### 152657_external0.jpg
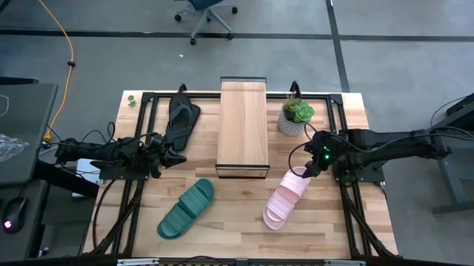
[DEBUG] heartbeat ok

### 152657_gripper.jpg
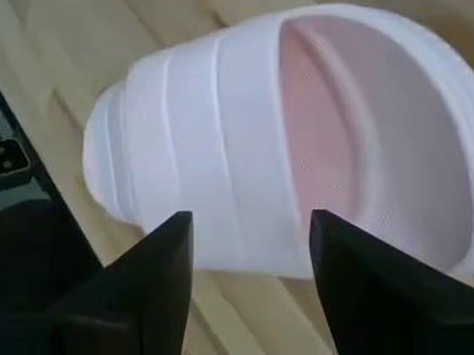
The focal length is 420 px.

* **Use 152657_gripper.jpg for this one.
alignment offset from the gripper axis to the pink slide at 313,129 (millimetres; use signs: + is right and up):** (+25, +11)
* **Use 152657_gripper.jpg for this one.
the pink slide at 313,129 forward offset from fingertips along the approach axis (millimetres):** 52
